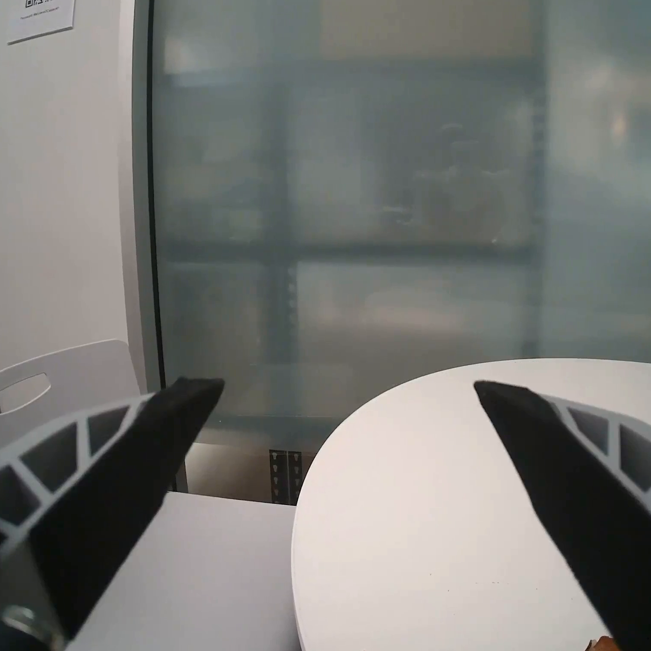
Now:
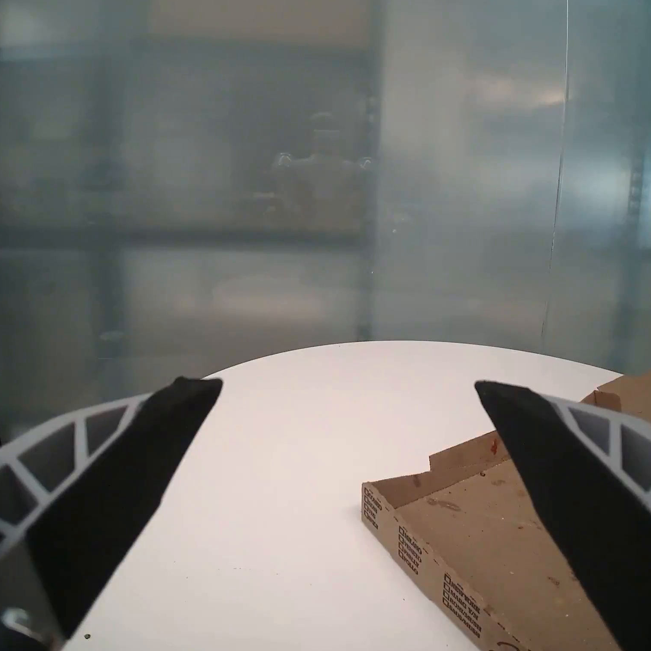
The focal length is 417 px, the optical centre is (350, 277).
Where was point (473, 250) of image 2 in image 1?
[649, 262]
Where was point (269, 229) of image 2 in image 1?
[434, 242]
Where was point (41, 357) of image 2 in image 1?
[213, 362]
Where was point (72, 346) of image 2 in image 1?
[243, 353]
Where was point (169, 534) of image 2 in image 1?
[404, 545]
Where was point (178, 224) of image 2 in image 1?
[346, 238]
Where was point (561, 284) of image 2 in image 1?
out of view
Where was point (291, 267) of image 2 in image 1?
[456, 280]
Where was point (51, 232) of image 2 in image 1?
[228, 247]
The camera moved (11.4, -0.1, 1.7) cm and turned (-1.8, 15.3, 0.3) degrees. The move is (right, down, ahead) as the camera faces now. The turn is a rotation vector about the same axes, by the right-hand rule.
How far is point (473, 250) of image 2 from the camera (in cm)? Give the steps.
Same point in image 1: (649, 262)
Lens distortion: too large to triangulate
Depth ≈ 98.5 cm
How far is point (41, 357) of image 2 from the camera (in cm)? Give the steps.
Same point in image 1: (213, 362)
Lens distortion: too large to triangulate
Depth ≈ 87.1 cm
